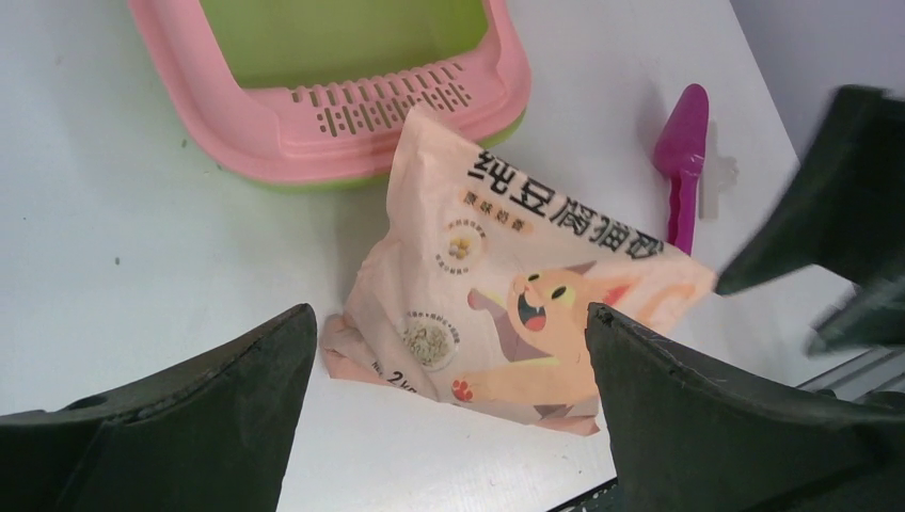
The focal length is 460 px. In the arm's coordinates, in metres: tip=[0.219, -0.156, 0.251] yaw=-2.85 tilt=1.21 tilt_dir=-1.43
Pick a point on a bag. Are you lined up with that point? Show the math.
Bag: pixel (497, 256)
Spot straight below the gripper: (342, 366)
Gap right in the image ≈ 0.078 m
Gap up in the image ≈ 0.062 m
Image right, in the arm's axes = (cos(yaw), sin(yaw)) = (cos(-2.85), sin(-2.85)) = (-0.958, -0.287)
Image up, in the arm's axes = (-sin(yaw), cos(yaw)) = (0.287, -0.958)
Move = gap right × image right + gap up × image up = 0.078 × (-0.958, -0.287) + 0.062 × (0.287, -0.958) = (-0.057, -0.082) m
Target = tip + move = (0.219, -0.156) + (-0.057, -0.082) = (0.162, -0.238) m
Distance to move = √((-0.057)² + (-0.082)²) = 0.100 m
Lined up (within 0.02 m)? 0.100 ≥ 0.02, so no
